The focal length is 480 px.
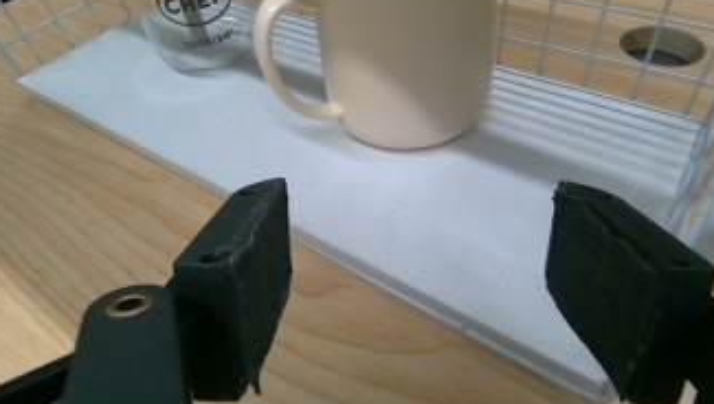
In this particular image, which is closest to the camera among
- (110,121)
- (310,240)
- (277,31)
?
(310,240)

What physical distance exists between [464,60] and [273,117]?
0.11 m

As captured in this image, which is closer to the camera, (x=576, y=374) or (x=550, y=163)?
(x=576, y=374)

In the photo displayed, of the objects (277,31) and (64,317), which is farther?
(277,31)

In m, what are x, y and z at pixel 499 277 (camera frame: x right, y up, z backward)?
(0.055, -0.029, -0.180)

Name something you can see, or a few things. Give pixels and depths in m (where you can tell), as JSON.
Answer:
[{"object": "glass", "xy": [192, 12]}, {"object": "mug", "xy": [400, 36], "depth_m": 0.189}]

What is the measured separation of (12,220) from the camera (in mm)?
264

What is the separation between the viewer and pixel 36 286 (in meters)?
0.23

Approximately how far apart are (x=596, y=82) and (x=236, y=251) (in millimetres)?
271

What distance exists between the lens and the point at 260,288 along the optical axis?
8.0 centimetres

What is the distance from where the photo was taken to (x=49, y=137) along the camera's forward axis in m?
0.31

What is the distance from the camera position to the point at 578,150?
0.718 feet

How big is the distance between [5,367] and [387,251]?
16.5 centimetres

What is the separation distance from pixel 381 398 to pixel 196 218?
0.13m

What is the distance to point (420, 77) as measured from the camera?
20.2 centimetres

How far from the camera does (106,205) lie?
0.859 feet

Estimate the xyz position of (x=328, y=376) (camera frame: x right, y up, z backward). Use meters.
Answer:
(-0.011, -0.066, -0.181)

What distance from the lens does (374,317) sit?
0.639 ft
